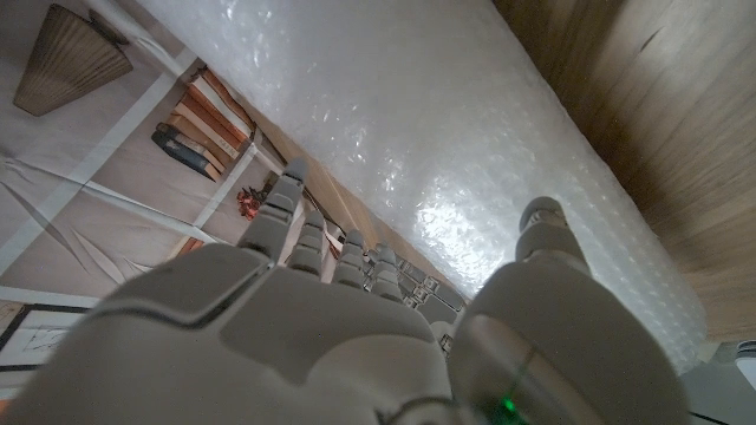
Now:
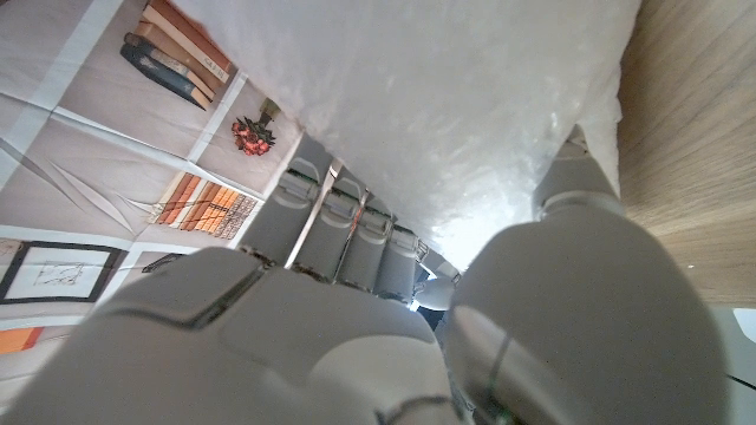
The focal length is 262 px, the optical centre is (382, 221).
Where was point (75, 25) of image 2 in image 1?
[119, 118]
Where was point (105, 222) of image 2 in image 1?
[106, 284]
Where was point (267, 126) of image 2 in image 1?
[269, 195]
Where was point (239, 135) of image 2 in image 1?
[243, 202]
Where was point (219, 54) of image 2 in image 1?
[232, 136]
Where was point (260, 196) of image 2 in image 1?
hidden
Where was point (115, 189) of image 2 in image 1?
[122, 253]
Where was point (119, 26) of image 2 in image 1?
[154, 118]
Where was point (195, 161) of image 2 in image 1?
[200, 226]
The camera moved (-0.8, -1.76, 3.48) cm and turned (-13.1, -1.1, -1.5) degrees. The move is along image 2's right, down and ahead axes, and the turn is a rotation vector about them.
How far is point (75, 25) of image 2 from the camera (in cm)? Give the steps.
Match in image 1: (119, 118)
Lens distortion: small, but non-square pixels can throw off triangulation
Estimated depth ≈ 30.3 cm
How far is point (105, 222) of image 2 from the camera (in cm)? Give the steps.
Match in image 1: (106, 284)
Lens distortion: small
Corrected for the turn = (106, 284) rotated by (13.1, 1.1, 1.5) degrees = (122, 216)
Disparity in x = 122 − 105 = 17 px
Pixels from centre = 122 − 382 = -260 px
Depth = (focal length × move right − pixels from centre × move ahead) ÷ disparity = (262 × (-0.8) − (-260) × 3.48) ÷ 17 = (-209.6 − (-904.8)) ÷ 17 = 695.2 ÷ 17 = 40.9 cm
